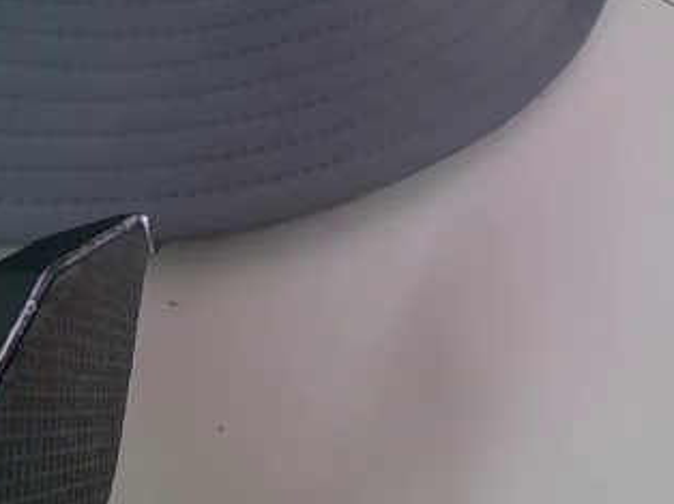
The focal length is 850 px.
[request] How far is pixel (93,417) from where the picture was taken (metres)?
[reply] 0.080 m
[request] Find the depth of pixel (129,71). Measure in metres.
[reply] 0.159 m
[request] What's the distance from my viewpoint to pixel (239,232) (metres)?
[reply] 0.154 m
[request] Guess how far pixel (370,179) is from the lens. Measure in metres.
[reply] 0.162 m
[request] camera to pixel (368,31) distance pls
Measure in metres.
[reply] 0.174 m
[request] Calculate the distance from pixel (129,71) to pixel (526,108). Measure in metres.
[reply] 0.088 m
